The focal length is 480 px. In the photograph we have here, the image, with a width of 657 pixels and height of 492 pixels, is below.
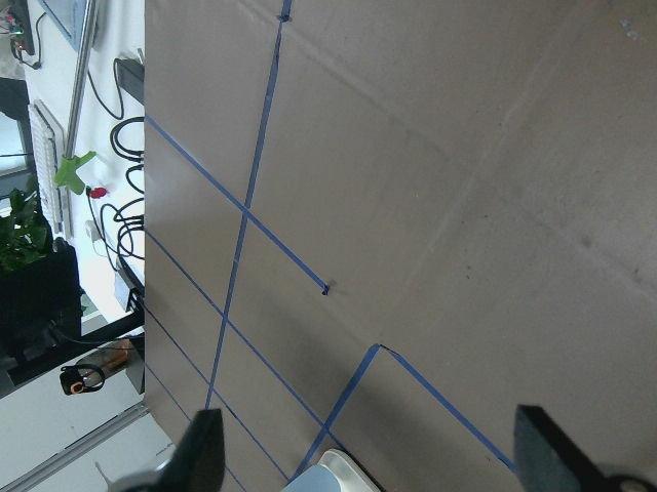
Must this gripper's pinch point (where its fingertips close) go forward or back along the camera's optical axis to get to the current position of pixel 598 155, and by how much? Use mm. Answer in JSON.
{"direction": "forward", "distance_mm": 157}

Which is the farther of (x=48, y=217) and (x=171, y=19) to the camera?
(x=48, y=217)

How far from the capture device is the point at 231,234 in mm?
672

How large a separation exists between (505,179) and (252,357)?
1.774 feet

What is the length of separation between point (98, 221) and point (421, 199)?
106.1cm

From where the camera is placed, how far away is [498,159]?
1.199 ft

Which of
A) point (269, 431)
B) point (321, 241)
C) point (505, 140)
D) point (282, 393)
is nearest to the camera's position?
point (505, 140)

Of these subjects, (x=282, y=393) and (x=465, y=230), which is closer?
(x=465, y=230)

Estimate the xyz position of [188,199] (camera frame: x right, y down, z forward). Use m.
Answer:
(-0.215, -0.071, 0.720)

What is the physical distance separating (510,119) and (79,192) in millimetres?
1046

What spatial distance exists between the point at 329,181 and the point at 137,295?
2.845ft

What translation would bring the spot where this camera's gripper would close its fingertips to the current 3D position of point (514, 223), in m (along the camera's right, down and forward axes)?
(0.133, -0.075, 0.217)

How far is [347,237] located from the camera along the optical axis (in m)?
0.513

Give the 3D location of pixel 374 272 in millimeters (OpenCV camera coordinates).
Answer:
(46, 28, 507)

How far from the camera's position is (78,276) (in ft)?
3.482

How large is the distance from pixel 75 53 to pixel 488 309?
3.092 ft

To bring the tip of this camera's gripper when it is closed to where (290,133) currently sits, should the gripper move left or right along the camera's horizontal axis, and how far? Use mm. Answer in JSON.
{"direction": "left", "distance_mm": 55}

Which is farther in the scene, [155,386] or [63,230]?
[63,230]

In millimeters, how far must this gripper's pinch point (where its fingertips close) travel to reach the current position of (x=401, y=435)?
465

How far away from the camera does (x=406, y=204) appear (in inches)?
17.42

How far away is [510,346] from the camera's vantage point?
425 millimetres

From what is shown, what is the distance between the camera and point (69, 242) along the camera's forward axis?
4.896 ft

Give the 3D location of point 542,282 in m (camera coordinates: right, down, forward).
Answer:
(0.169, 0.029, 0.380)

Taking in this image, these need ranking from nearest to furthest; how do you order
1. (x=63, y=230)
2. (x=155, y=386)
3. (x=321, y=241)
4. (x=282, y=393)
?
(x=321, y=241) < (x=282, y=393) < (x=155, y=386) < (x=63, y=230)

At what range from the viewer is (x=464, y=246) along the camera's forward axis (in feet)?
1.368

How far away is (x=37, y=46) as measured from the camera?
1072 millimetres

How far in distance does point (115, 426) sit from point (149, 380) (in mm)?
204
